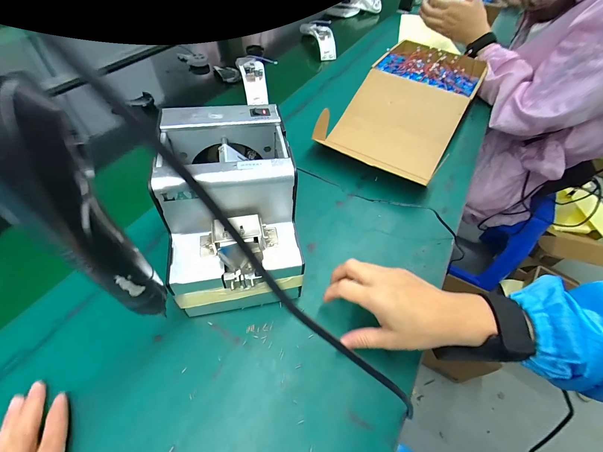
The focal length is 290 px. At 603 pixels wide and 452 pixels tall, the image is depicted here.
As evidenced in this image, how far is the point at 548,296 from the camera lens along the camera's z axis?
9.53 inches

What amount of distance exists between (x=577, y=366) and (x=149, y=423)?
1.174ft

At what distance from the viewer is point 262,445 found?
9.97 inches

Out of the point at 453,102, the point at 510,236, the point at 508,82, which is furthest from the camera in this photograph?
the point at 510,236

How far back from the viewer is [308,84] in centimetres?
65.2

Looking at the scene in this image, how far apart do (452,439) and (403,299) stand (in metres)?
0.907

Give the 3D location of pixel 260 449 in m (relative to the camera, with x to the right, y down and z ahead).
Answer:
(-0.036, 0.196, 0.251)

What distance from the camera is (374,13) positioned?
3.163 ft

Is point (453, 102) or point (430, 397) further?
point (430, 397)

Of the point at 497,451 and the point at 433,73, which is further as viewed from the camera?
the point at 497,451

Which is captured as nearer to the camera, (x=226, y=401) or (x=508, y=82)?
(x=226, y=401)

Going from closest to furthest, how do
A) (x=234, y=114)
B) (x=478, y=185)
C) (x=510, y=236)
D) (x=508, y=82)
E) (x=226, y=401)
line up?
1. (x=226, y=401)
2. (x=234, y=114)
3. (x=508, y=82)
4. (x=478, y=185)
5. (x=510, y=236)

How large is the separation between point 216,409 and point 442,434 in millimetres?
924

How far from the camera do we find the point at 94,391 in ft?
0.882

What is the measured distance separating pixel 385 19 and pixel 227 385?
1118 millimetres

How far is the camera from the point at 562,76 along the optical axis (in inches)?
19.18

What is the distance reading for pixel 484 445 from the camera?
826mm

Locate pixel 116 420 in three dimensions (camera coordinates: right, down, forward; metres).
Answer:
(-0.164, 0.173, 0.255)

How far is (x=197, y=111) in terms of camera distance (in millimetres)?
303

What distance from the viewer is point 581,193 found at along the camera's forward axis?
2.493 ft

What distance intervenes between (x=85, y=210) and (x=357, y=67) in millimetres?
698

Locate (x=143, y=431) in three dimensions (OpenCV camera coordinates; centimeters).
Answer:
(-13.8, 18.1, 25.2)

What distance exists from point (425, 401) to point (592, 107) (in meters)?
0.889
